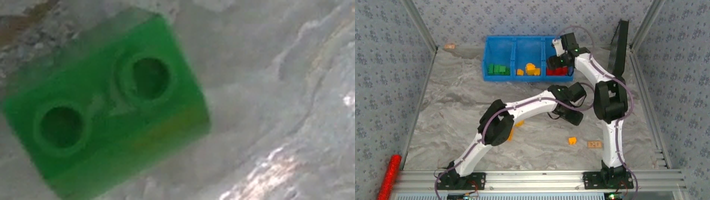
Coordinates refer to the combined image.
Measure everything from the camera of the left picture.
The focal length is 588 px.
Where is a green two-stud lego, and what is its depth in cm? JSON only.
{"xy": [106, 105], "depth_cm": 9.7}
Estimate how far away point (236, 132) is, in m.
0.134
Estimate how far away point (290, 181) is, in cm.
13.8
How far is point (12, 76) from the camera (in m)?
0.124
